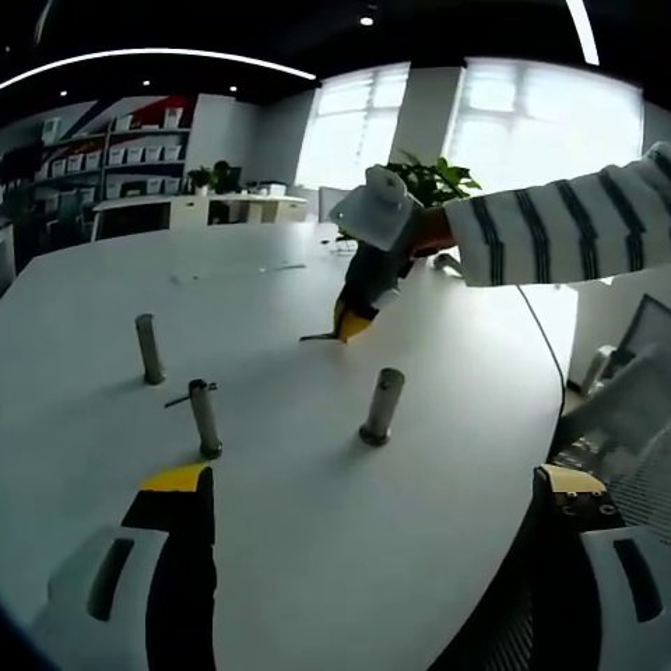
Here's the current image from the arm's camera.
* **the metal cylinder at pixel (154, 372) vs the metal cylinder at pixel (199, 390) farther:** The metal cylinder at pixel (154, 372)
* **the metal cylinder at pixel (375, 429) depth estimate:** 233 millimetres
